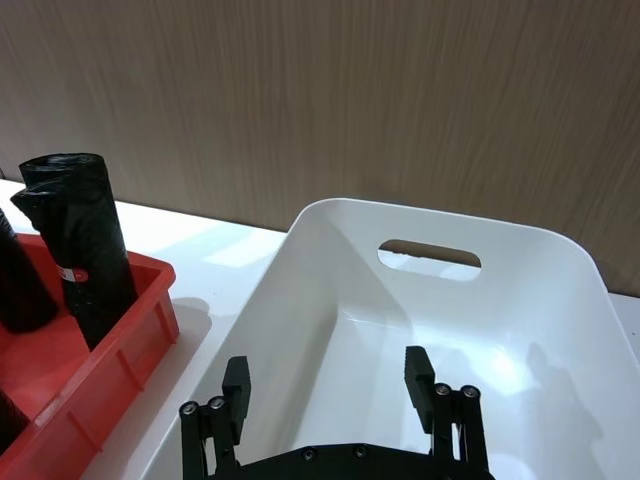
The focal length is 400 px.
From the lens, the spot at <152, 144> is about 43 centimeters away.
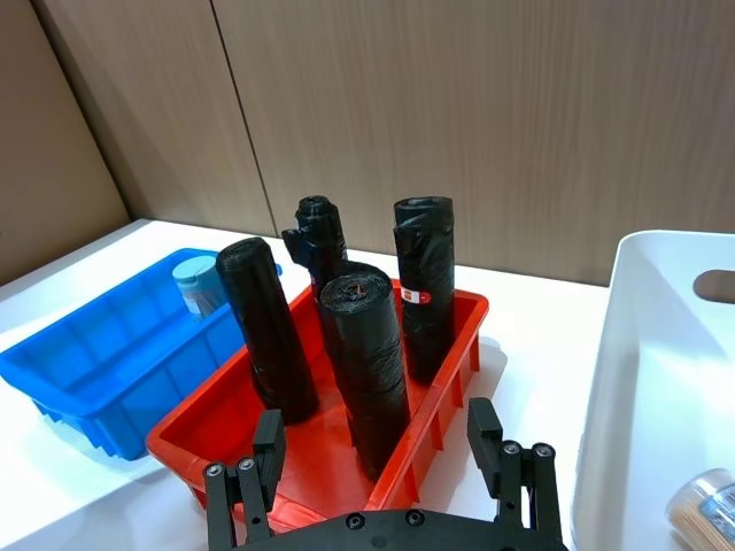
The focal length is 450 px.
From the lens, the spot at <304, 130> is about 59 centimeters away.
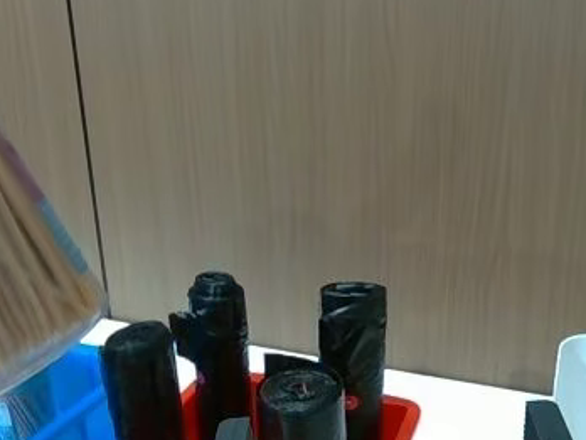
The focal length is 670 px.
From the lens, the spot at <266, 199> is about 65 centimeters away.
